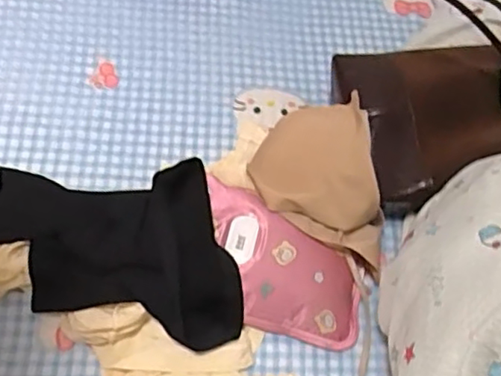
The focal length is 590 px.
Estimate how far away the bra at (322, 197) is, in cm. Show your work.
Endpoints: (356, 93), (356, 259)
Actual size ≈ 20.9 cm
Size in the image = 259 - 93 = 166 px
Distance from the camera = focal length · actual size / size in the image = 590 · 20.9 / 166 = 74.3 cm
